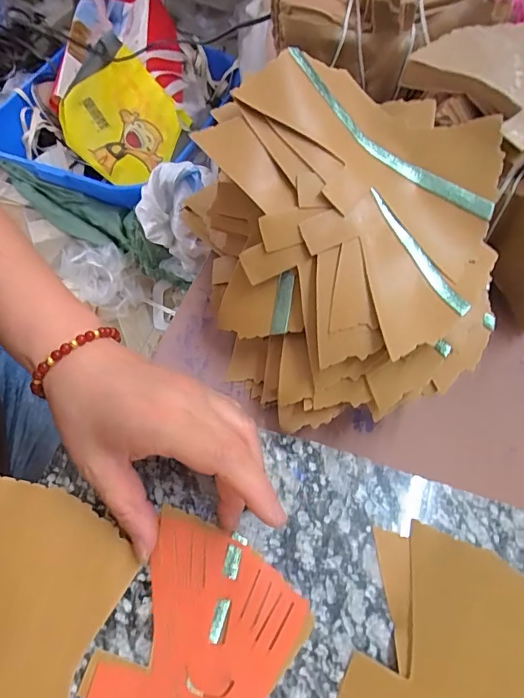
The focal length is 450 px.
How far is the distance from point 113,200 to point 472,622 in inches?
45.51

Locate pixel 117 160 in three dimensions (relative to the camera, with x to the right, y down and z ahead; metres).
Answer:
(-0.361, -0.474, 1.110)

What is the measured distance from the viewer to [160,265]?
1052 millimetres

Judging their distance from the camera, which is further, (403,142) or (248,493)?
(403,142)

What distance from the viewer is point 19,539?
25.2cm

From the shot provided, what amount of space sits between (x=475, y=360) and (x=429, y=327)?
0.147 ft

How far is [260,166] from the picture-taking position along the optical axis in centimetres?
25.9

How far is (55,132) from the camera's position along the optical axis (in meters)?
1.182

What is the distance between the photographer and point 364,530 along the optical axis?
266 millimetres

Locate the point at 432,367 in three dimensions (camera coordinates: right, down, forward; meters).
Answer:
(0.095, 0.010, 0.252)

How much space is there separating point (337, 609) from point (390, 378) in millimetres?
129

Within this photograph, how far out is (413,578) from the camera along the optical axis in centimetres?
25.0

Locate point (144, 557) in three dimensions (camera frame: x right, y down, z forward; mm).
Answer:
(-64, 112, 245)

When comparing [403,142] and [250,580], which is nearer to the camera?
[250,580]

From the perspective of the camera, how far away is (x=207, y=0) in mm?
1340

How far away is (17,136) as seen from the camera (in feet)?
3.973

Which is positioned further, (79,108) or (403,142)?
(79,108)

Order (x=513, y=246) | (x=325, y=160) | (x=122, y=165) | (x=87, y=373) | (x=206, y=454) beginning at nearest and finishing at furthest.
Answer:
(x=206, y=454), (x=87, y=373), (x=325, y=160), (x=513, y=246), (x=122, y=165)

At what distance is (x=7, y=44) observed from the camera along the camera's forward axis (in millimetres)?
1314

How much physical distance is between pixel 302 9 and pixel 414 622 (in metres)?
0.419

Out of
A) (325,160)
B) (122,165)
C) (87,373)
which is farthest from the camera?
(122,165)

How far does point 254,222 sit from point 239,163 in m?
0.034
